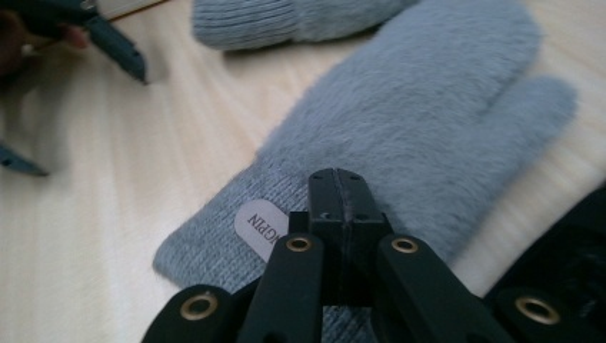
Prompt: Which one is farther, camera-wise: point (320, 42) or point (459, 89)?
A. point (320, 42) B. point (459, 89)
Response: A

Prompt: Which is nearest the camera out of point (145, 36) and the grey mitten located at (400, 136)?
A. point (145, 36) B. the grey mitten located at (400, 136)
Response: B

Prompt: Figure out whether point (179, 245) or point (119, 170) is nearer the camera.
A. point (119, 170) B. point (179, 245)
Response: B

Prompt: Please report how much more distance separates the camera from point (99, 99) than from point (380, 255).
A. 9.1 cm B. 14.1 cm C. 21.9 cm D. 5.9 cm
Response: B

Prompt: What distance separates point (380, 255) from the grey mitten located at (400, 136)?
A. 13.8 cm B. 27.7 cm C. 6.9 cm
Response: C

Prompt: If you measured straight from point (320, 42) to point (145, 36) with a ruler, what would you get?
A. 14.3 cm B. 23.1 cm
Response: A

